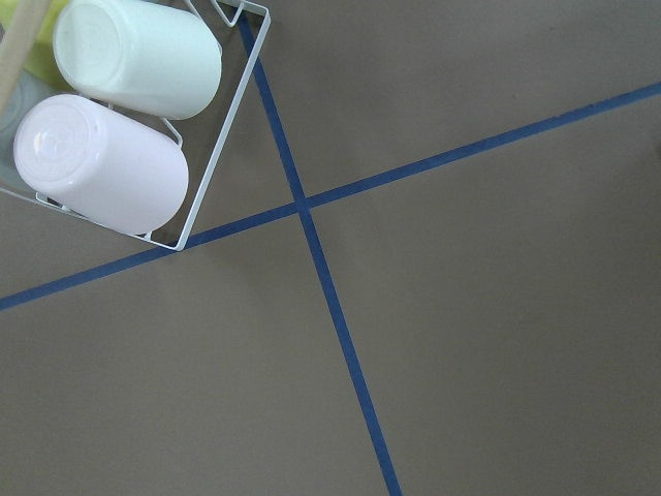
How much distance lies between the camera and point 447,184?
41.2 centimetres

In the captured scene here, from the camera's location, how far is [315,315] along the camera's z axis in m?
0.406

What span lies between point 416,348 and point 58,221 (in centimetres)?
32.9

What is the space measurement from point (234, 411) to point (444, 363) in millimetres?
179

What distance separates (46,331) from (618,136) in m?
0.518

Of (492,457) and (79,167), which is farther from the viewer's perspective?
(492,457)

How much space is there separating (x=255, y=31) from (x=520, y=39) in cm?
23.5

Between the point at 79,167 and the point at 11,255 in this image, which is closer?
the point at 79,167

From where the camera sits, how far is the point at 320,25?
1.412 ft

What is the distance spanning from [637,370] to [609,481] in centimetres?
9.2

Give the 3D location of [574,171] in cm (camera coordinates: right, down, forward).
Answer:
(20.8, -6.8, 40.9)

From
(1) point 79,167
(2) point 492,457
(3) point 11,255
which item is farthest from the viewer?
(3) point 11,255

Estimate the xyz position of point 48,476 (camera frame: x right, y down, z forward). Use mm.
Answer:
(-237, 189, 400)

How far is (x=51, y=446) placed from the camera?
402 millimetres

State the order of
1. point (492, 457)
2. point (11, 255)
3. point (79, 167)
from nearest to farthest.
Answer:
point (79, 167) < point (492, 457) < point (11, 255)

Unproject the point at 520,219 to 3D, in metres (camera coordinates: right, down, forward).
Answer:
(0.160, -0.027, 0.407)

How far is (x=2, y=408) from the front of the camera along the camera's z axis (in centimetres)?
40.7

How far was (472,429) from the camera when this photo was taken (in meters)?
0.392

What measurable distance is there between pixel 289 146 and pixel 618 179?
0.282 metres

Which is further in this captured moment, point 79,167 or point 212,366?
point 212,366

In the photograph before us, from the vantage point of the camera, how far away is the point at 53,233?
42.1 cm

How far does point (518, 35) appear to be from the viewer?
423mm

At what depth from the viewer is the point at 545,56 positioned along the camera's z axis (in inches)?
16.53
